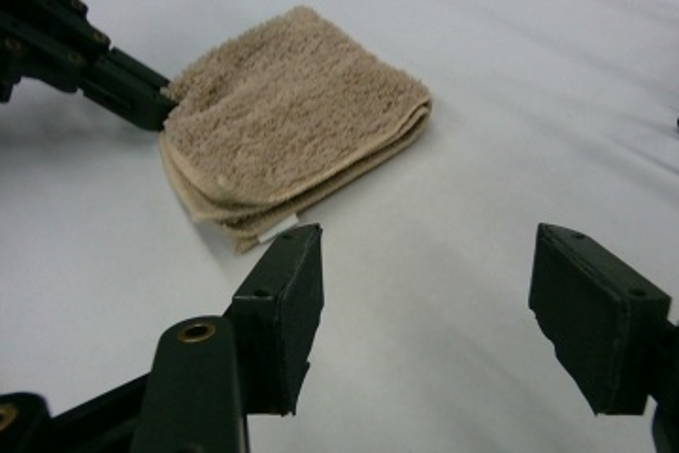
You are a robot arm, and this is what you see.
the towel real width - 13.0 centimetres
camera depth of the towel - 22.0 centimetres
